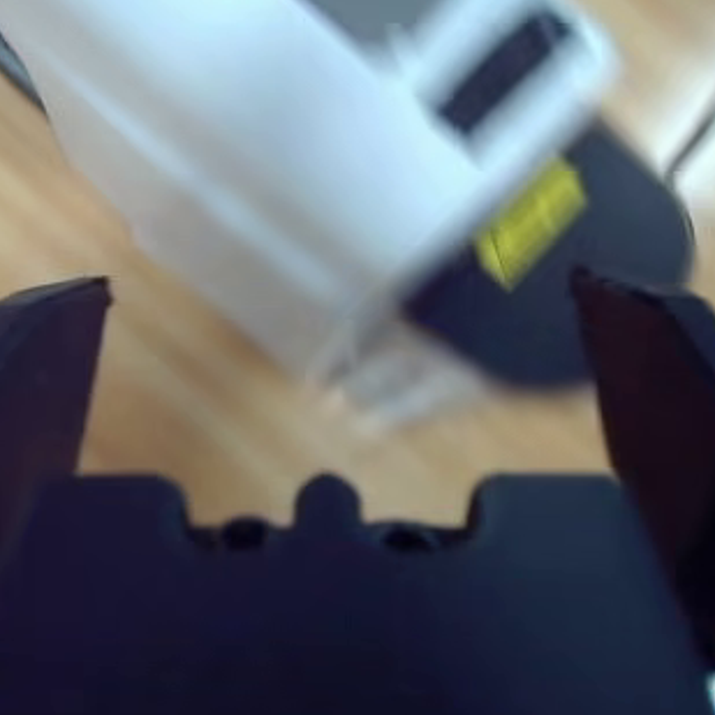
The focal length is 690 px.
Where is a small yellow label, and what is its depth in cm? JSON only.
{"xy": [528, 225], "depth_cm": 22.0}
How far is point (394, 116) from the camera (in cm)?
17.1
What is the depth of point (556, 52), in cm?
17.6
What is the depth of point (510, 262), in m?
0.22
